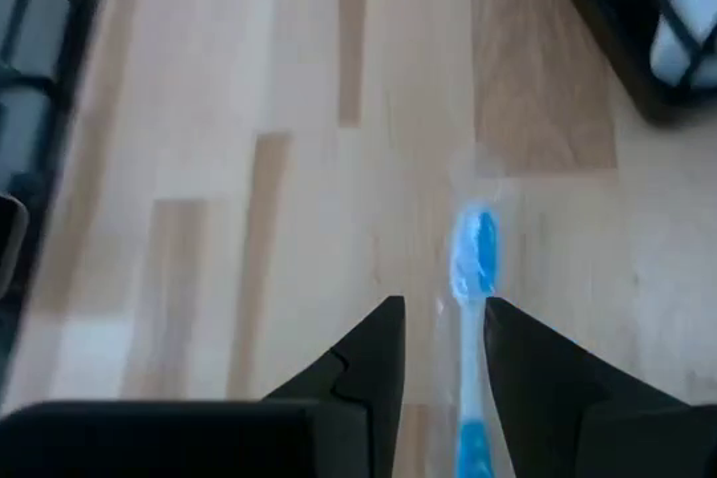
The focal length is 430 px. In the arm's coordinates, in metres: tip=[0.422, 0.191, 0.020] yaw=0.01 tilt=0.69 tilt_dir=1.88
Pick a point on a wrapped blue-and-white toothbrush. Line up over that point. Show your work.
Wrapped blue-and-white toothbrush: pixel (474, 267)
Spot straight below the gripper: (458, 324)
Offset right in the picture ≈ 0.006 m
Offset up in the picture ≈ 0.018 m
Picture right, in the arm's axes = (cos(yaw), sin(yaw)) = (cos(0.01), sin(0.01)) = (1.000, 0.010)
Picture up, in the arm's axes = (-sin(yaw), cos(yaw)) = (-0.010, 1.000)
Move = offset right × picture right + offset up × picture up = 0.006 × (1.000, 0.010) + 0.018 × (-0.010, 1.000) = (0.006, 0.018) m
New position = tip + move = (0.422, 0.191) + (0.006, 0.018) = (0.428, 0.209) m
Length of the move = √(0.006² + 0.018²) = 0.019 m
Already lined up (within 0.02 m)? 0.019 < 0.02, so yes
